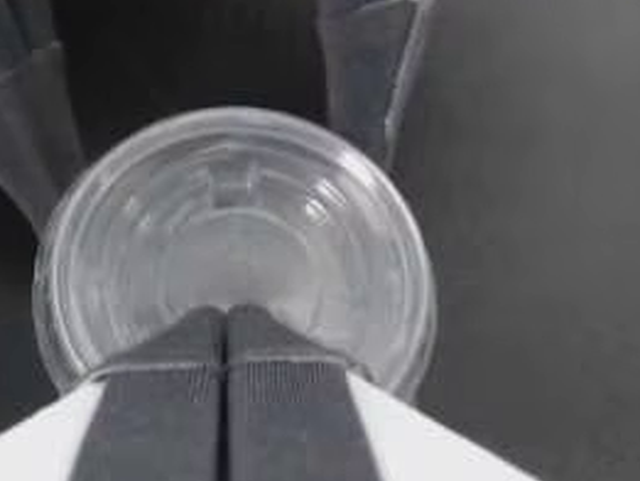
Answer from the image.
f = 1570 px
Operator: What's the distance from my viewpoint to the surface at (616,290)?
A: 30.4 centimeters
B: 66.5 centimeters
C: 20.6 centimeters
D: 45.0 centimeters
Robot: C
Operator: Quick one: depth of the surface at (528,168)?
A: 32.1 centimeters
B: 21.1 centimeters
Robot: B
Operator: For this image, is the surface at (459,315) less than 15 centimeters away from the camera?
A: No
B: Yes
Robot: A
